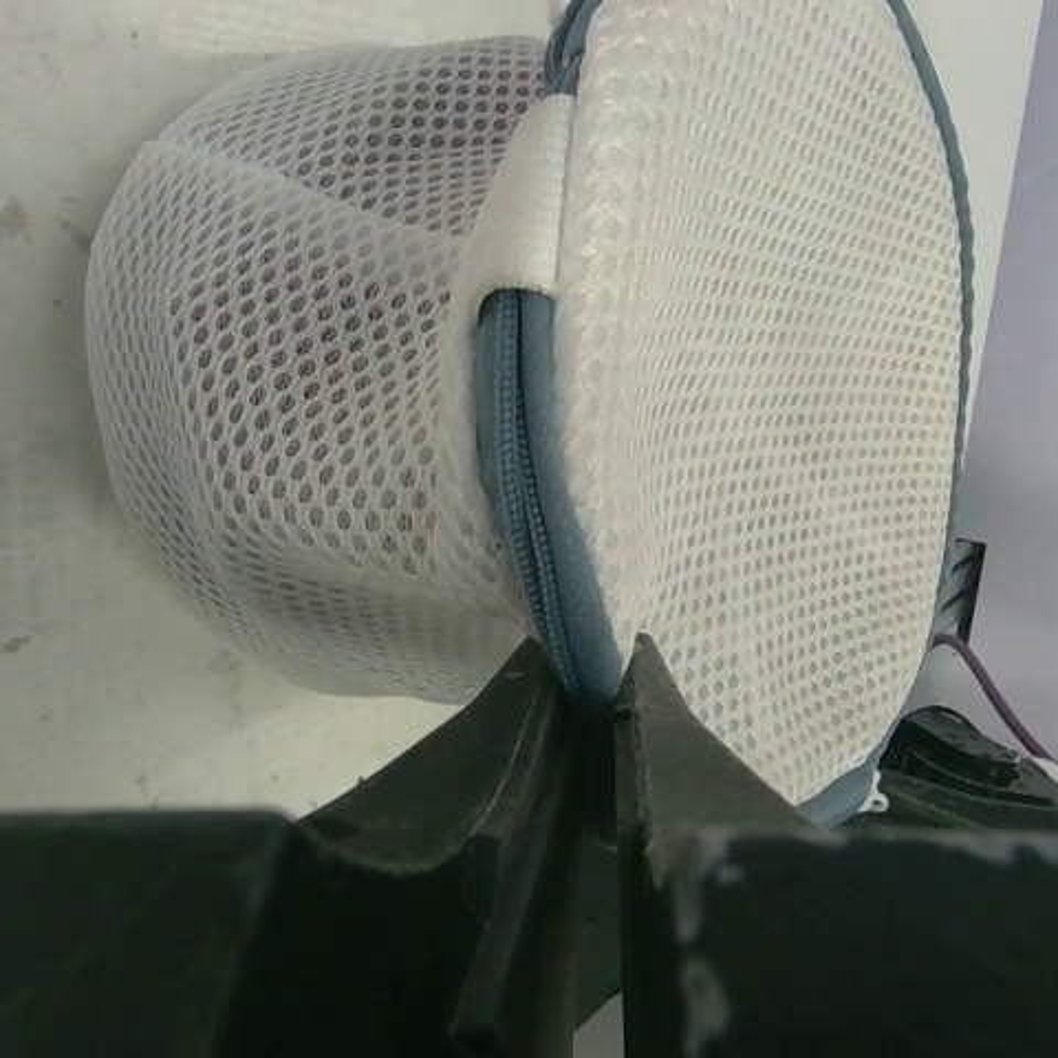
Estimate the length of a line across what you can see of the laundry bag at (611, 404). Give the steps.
True size ≈ 18.6 cm
Edge pixels: (98, 404), (962, 404)
Size in pixels = 962 − 98 = 864 px
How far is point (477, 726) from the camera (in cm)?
10.1
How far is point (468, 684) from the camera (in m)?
0.16
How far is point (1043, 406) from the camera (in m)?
0.69
